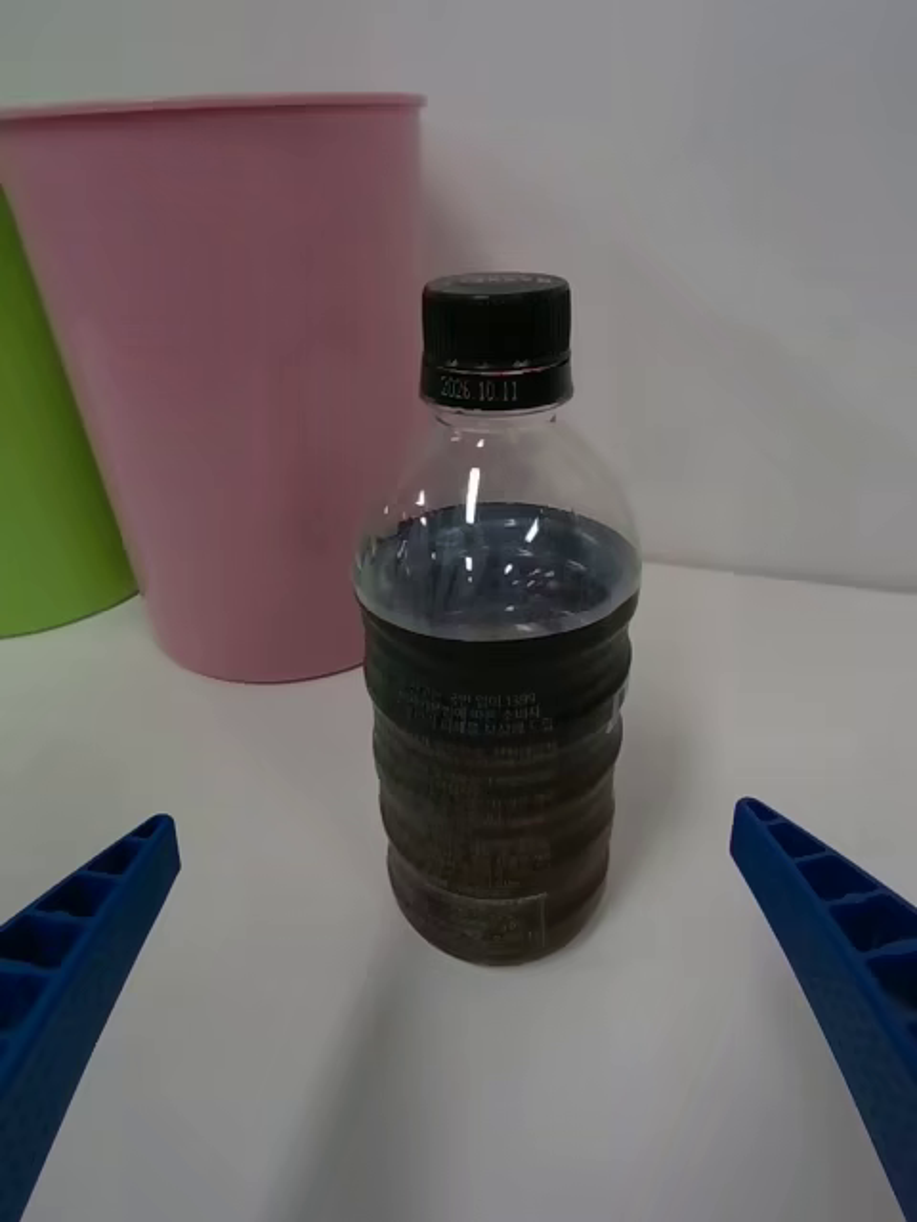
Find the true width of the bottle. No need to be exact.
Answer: Approximately 61mm
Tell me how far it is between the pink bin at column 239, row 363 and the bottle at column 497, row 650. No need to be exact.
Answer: Approximately 168mm
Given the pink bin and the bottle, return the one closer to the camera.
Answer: The bottle
